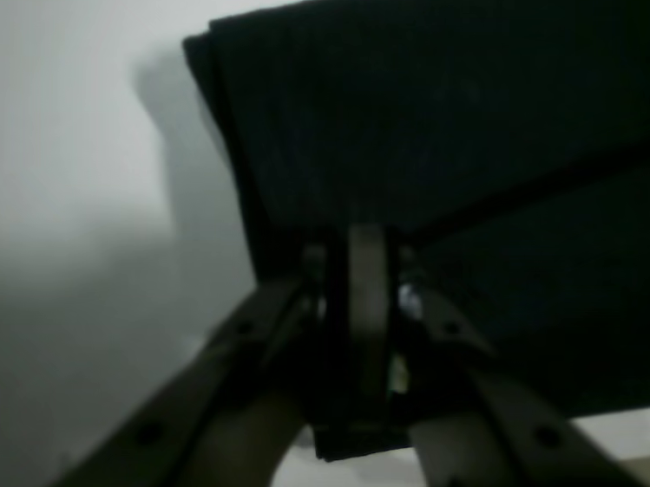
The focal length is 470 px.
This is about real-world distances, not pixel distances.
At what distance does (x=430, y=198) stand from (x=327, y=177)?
0.118 ft

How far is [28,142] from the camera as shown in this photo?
0.623 feet

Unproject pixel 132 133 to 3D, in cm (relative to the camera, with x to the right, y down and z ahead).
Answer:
(-7.1, -4.1, 17.9)

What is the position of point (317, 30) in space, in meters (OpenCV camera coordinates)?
(-0.002, -0.069, 0.156)

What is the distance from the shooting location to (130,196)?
184 mm

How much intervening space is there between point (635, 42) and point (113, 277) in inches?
7.93

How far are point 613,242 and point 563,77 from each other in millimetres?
58

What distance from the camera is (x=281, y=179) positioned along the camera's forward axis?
0.166m

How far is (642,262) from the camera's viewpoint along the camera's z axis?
15.4 cm

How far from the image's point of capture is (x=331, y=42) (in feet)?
0.511

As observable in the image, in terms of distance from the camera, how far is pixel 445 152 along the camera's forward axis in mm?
158

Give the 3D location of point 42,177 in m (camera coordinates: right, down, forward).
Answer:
(-0.110, -0.026, 0.191)

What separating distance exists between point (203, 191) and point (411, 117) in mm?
79

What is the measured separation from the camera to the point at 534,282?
16.0cm

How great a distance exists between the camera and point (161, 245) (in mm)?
184

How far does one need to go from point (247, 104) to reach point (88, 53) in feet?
0.216

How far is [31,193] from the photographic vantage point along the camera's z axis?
0.193m

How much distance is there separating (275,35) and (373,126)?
44 millimetres
